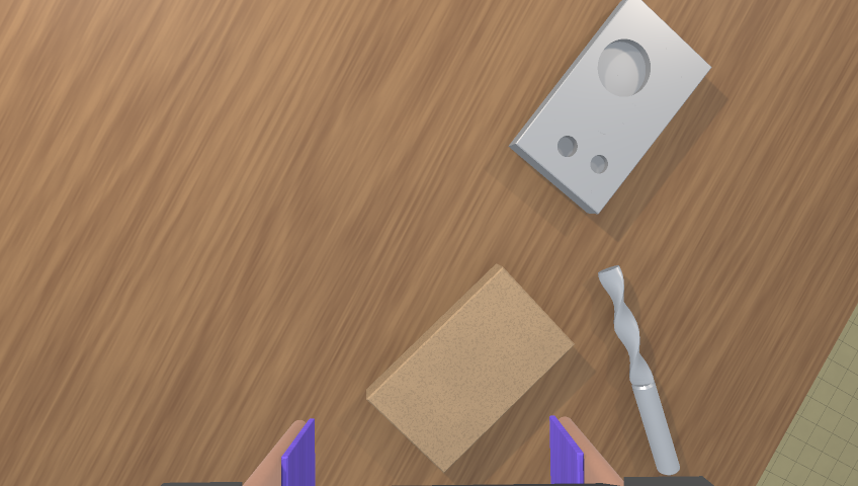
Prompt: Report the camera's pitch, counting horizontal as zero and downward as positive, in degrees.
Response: 81°

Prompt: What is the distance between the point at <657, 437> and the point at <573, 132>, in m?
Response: 0.182 m

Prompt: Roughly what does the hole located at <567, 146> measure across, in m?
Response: 0.011 m

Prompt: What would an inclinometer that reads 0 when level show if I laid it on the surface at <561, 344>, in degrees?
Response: 0°

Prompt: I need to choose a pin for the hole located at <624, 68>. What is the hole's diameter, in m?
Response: 0.030 m

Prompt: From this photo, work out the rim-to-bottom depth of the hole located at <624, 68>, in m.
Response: 0.005 m

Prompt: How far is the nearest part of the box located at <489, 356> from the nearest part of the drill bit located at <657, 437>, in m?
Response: 0.028 m

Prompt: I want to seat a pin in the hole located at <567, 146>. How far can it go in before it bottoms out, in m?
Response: 0.006 m

